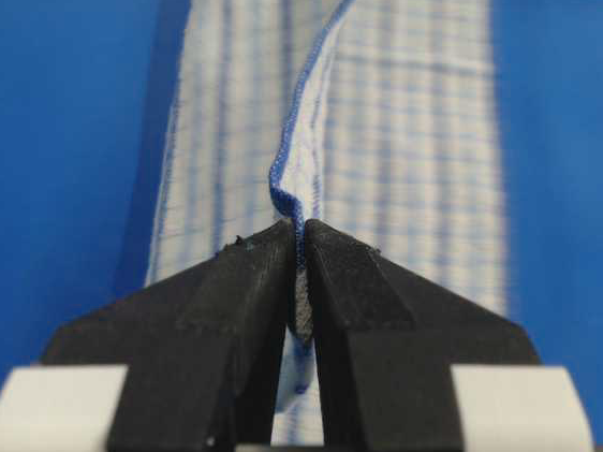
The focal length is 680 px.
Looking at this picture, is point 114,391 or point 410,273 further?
point 410,273

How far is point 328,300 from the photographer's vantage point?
0.357 ft

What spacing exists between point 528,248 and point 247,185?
0.416ft

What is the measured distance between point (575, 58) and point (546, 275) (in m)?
0.14

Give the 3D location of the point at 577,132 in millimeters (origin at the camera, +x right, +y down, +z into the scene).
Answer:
(138, -47, 341)

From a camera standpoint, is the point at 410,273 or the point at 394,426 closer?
the point at 394,426

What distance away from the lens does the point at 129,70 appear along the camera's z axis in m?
0.32

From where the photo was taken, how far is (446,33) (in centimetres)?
34.8

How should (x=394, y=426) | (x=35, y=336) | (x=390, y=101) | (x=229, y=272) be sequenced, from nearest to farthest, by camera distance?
(x=394, y=426) → (x=229, y=272) → (x=35, y=336) → (x=390, y=101)

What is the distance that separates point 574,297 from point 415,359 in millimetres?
235

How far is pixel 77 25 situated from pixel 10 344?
0.16 metres

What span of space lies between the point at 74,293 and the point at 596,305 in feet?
0.71

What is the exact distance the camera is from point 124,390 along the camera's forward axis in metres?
0.07

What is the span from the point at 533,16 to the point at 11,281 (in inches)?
11.84

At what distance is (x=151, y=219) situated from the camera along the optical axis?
0.928ft

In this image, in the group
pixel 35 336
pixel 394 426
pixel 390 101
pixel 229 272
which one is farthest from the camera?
pixel 390 101

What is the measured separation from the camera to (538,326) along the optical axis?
0.932 ft

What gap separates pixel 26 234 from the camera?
272mm

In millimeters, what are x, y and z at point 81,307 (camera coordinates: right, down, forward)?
(-84, 31, 260)

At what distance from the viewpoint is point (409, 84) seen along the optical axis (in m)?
0.33

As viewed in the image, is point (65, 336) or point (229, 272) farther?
point (229, 272)

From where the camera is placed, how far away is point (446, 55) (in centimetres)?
34.2

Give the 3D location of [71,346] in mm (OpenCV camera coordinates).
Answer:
(-28, 15, 83)
